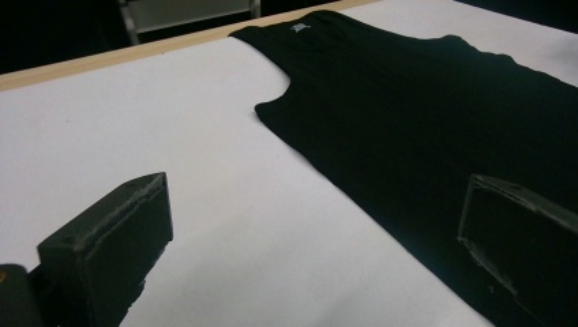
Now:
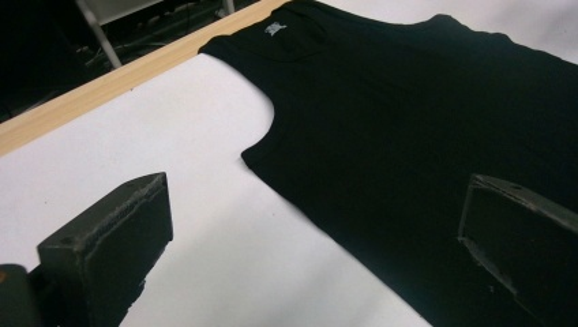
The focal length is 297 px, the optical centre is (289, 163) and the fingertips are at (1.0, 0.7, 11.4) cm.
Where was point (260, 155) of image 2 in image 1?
[272, 110]
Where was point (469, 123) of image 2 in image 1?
[470, 113]
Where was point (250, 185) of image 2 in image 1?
[259, 132]
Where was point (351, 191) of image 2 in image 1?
[353, 147]
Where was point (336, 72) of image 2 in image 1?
[351, 63]
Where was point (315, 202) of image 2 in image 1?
[319, 151]
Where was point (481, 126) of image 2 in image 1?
[482, 116]
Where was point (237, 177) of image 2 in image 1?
[248, 125]
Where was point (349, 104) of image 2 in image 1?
[360, 86]
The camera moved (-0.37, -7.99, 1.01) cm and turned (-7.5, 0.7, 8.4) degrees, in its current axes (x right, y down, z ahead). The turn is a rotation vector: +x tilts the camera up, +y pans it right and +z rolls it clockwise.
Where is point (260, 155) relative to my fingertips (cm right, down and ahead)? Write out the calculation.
Match in image 1: (272, 110)
Lens distortion: small
Corrected for the turn = (272, 110) rotated by (7.5, -0.7, -8.4) degrees = (257, 72)
Parallax in y = 72 - 155 = -83 px
Pixels from centre = 72 - 163 = -91 px
Depth = (focal length · move down - pixels from centre · move ahead) / parallax = (297 · (-7.99) - (-91) · 1.01) / (-83) = (-2373.03 - (-91.91)) / (-83) = -2281.12 / (-83) = 27.5 cm
Right of the camera = (x - centre x) · depth / focal length = (260 - 289) · 27.5 / 297 = -2.7 cm
Down from the camera = (y - centre y) · depth / focal length = (155 - 163) · 27.5 / 297 = -0.7 cm
Offset = (right, down, depth) - fingertips = (-2.7, -0.7, 27.5) - (1.0, 0.7, 11.4) = (-3.7, -1.4, 16.1) cm
Between the fingers? no
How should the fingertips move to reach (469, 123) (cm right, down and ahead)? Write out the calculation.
Match in image 1: (470, 113)
Lens distortion: small
Corrected for the turn = (470, 113) rotated by (7.5, -0.7, -8.4) degrees = (459, 46)
Parallax in y = 46 - 123 = -77 px
Pixels from centre = 46 - 163 = -117 px
Depth = (focal length · move down - pixels from centre · move ahead) / parallax = (297 · (-7.99) - (-117) · 1.01) / (-77) = (-2373.03 - (-118.17)) / (-77) = -2254.86 / (-77) = 29.3 cm
Right of the camera ≈ 18.0 cm
Down from the camera ≈ -4.0 cm
Offset = (right, down, depth) - fingertips = (18.0, -4.0, 29.3) - (1.0, 0.7, 11.4) = (17.0, -4.7, 17.9) cm
Between the fingers? no
